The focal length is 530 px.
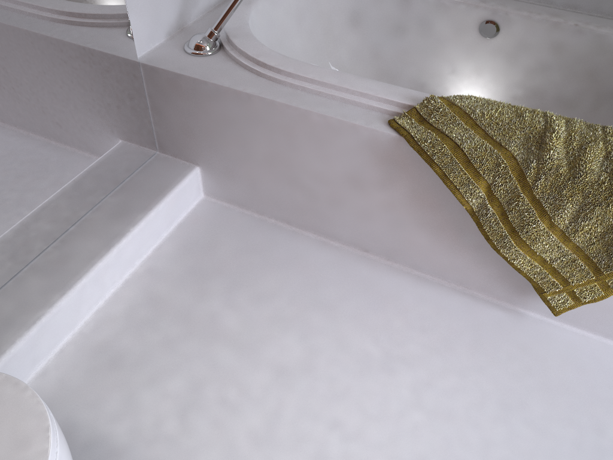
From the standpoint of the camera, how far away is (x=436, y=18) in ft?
6.38

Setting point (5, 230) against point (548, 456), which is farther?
point (5, 230)

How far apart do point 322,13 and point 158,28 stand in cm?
70

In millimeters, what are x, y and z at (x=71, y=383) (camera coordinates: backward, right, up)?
(-1313, -581, -378)

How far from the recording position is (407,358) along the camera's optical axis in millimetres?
1391

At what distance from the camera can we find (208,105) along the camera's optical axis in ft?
5.05

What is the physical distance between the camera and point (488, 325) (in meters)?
1.47

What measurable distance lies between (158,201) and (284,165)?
40 cm

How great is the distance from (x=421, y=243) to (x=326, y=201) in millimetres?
302

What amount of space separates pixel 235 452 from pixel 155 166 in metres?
0.94

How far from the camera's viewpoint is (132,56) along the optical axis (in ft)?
4.96

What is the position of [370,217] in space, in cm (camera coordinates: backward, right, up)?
(-154, 19, 4)

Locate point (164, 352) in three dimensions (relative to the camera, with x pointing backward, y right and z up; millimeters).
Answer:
(-1382, -370, -319)

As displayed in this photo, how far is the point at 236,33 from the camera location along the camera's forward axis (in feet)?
5.33

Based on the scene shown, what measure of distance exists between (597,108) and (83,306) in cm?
180

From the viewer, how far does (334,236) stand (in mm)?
1662

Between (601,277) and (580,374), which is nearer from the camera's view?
(601,277)

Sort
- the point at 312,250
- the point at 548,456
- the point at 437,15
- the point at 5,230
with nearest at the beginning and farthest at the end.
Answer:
1. the point at 548,456
2. the point at 5,230
3. the point at 312,250
4. the point at 437,15

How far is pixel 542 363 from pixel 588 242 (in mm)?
354

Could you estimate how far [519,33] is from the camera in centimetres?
185

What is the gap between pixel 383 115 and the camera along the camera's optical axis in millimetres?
1388

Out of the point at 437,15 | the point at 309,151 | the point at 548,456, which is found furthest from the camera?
the point at 437,15
